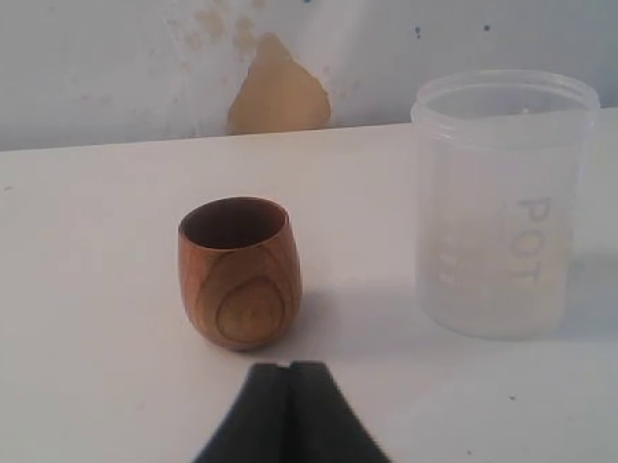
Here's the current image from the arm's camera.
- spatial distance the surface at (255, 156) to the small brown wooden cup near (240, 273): 31.0 centimeters.
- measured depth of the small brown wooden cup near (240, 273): 37.2 centimeters.
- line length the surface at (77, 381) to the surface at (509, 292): 25.5 centimeters.
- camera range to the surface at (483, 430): 35.0 centimeters.
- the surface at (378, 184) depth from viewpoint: 60.0 centimeters.
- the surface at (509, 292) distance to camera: 39.5 centimeters.
